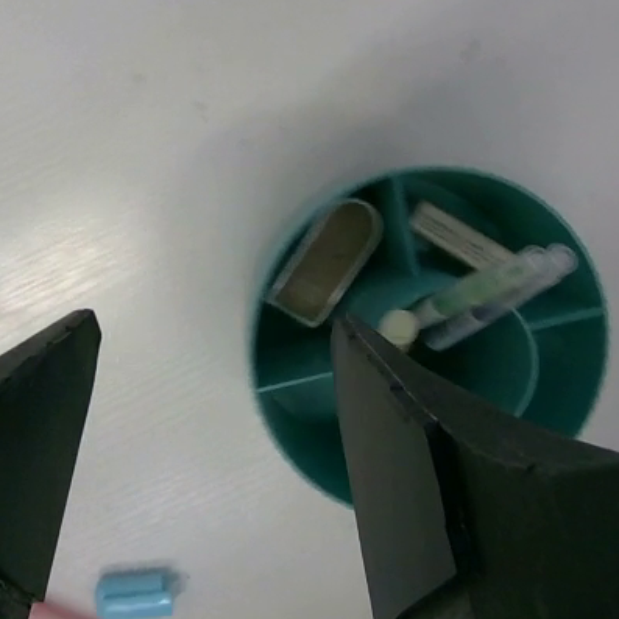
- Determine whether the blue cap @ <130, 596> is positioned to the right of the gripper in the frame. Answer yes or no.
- no
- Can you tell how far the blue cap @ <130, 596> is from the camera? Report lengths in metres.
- about 0.344 m
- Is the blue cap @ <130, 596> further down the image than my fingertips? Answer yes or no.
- yes
